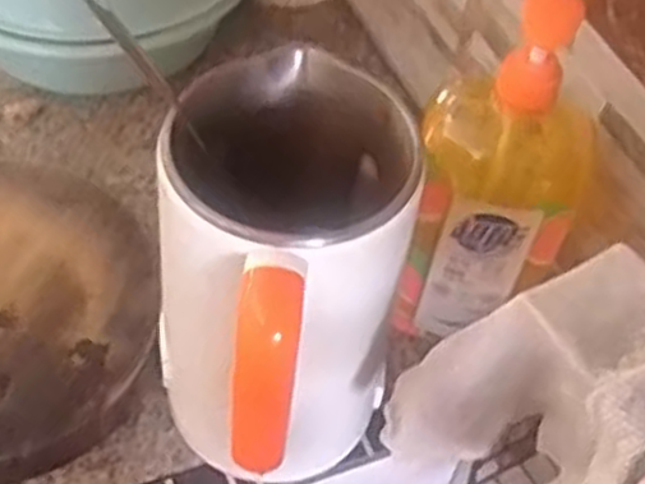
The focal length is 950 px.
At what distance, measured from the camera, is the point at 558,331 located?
1.387ft

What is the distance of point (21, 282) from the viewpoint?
694mm

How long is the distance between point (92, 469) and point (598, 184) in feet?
1.291

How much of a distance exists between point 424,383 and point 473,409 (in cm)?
2.8

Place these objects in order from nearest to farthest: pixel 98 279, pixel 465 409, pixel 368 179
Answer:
pixel 465 409 → pixel 368 179 → pixel 98 279

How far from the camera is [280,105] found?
532mm

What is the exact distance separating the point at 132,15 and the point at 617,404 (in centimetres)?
58.9

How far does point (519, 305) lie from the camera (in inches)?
17.14

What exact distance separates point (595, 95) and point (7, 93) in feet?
1.734

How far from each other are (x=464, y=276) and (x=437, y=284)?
0.022m

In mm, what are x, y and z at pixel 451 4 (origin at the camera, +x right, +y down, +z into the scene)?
(105, -194, 785)

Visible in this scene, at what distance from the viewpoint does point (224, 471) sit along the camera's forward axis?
0.656 m

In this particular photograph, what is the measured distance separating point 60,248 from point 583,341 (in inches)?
16.93

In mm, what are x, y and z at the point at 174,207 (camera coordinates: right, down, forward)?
(-75, -17, 475)

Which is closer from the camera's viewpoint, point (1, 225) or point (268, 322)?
point (268, 322)

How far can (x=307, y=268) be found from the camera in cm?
45.5

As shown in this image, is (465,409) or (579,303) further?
(465,409)

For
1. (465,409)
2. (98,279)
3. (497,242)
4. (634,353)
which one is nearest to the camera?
(634,353)

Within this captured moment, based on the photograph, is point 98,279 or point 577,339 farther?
point 98,279

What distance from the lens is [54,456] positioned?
648 mm

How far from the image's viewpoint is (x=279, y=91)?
0.527 metres

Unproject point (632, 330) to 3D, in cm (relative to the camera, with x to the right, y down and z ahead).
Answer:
(13.4, 3.8, 42.1)

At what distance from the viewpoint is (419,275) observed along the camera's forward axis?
0.683 m
